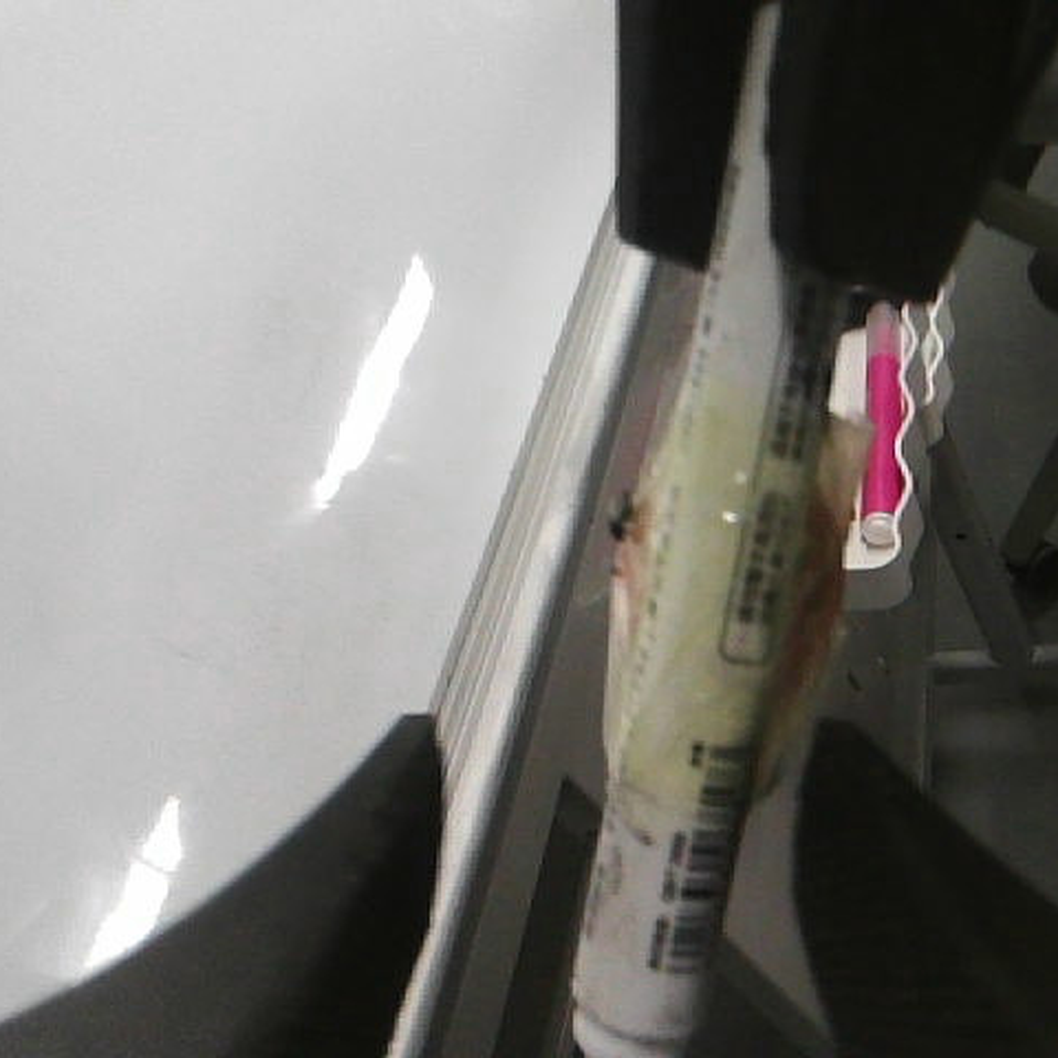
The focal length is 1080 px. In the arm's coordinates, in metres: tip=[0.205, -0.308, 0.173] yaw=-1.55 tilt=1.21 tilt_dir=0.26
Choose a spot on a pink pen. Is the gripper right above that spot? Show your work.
Pink pen: pixel (882, 483)
Where the gripper would land: (618, 793)
Error right in the image ≈ -0.008 m, ignoring height (the point only appears right of the landing spot because of the viewpoint)
Error up in the image ≈ 0.240 m
Image right, in the arm's axes = (cos(yaw), sin(yaw)) = (cos(-1.55), sin(-1.55)) = (0.021, -1.000)
Image up, in the arm's axes = (-sin(yaw), cos(yaw)) = (1.000, 0.021)
Move = error right × image right + error up × image up = -0.008 × (0.021, -1.000) + 0.240 × (1.000, 0.021) = (0.240, 0.013) m
Target = tip + move = (0.205, -0.308) + (0.240, 0.013) = (0.445, -0.295) m
Length of the move = √(0.240² + 0.013²) = 0.240 m
Lined up (within 0.02 m)? 0.240 ≥ 0.02, so no
